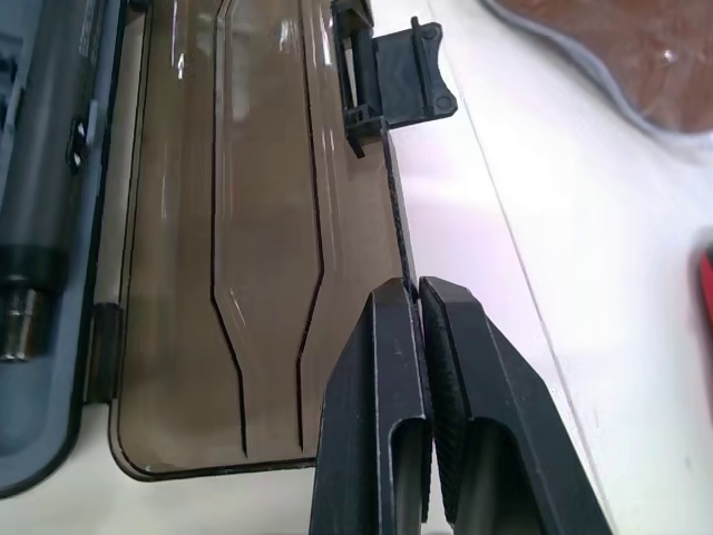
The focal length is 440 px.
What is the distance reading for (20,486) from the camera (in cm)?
10.9

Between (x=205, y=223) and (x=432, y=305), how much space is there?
0.092 meters

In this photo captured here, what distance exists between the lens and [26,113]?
0.443 feet

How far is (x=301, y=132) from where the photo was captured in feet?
0.504

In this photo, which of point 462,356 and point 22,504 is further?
point 22,504

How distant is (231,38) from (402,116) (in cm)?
8.5

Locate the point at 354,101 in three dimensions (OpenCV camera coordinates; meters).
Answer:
(0.001, -0.050, 0.134)

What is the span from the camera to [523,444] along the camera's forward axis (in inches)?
2.24

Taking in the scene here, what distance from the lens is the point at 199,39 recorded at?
16.7cm

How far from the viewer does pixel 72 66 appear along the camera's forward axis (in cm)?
14.7

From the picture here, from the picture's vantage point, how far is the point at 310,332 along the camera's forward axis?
0.128 meters

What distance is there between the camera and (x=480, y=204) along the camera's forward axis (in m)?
0.265

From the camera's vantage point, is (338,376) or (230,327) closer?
(338,376)

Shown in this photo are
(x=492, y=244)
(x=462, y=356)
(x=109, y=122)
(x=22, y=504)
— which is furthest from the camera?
(x=492, y=244)

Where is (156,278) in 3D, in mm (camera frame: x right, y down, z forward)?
(-61, 3, 139)

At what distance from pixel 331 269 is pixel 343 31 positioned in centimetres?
7.7

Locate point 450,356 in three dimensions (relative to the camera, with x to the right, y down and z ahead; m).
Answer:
(0.015, 0.014, 0.067)

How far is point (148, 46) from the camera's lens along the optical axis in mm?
167

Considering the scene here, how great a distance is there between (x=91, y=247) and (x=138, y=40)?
0.291ft

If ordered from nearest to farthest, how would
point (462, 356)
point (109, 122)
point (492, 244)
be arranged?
point (462, 356) → point (109, 122) → point (492, 244)

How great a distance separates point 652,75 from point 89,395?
44.7 centimetres

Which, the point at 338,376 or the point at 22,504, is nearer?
the point at 338,376

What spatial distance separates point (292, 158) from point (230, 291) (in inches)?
1.97
